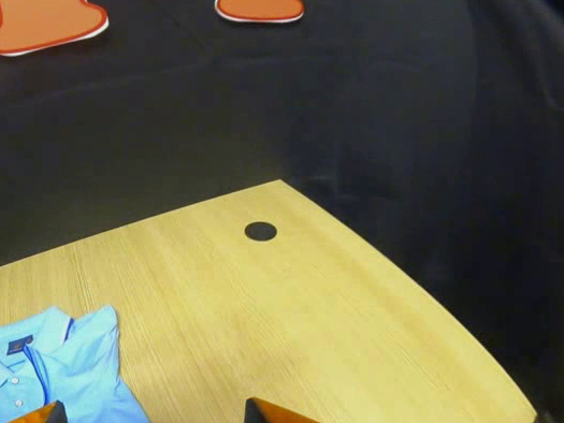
More than 20 centimeters between the camera and the spot at pixel column 48, row 158? yes
whats closer to the camera the spot at pixel column 164, row 274 or the spot at pixel column 313, row 349 spot at pixel column 313, row 349
camera to the spot at pixel column 78, row 200 distance pls
(in centimetres) Just the number. 45.9
Give the depth of the spot at pixel column 249, row 22 relative to the camera. (in centimetres) Just the number. 43.6
How far is it from the spot at pixel column 207, row 354 over to the spot at pixel column 104, row 170? (in centimetres) Just the number. 33.3
